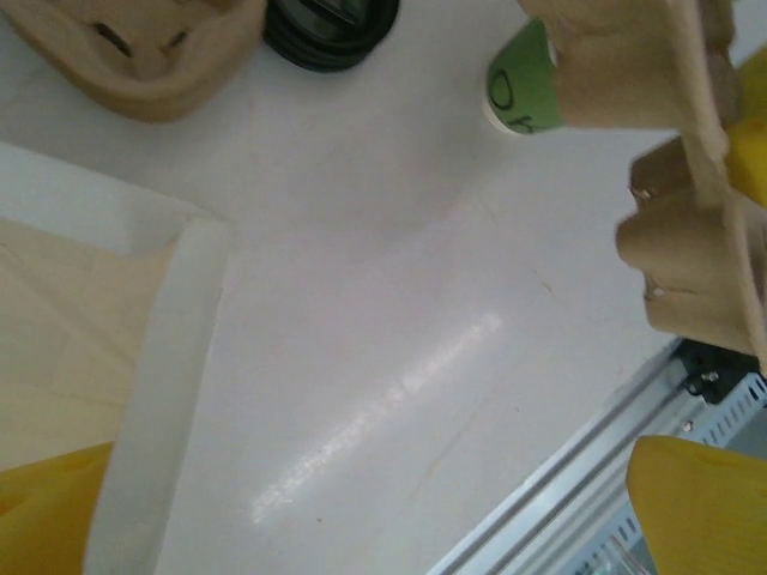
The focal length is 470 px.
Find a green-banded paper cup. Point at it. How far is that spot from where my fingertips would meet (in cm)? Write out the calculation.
Where the fingertips would meet: at (392, 462), depth ≈ 9.4 cm
Green-banded paper cup: at (518, 90), depth ≈ 30.2 cm
Ahead = object depth - fingertip depth = 30.2 - 9.4 = 20.8 cm
Right of the fingertips ≈ 8.5 cm
Down from the fingertips ≈ -16.1 cm
Straight-line distance = √(ahead² + right² + down²) = √(20.8² + 8.5² + (-16.1)²) = 27.6 cm
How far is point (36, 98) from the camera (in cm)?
26.2
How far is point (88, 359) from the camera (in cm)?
29.7
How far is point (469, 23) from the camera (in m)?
0.346
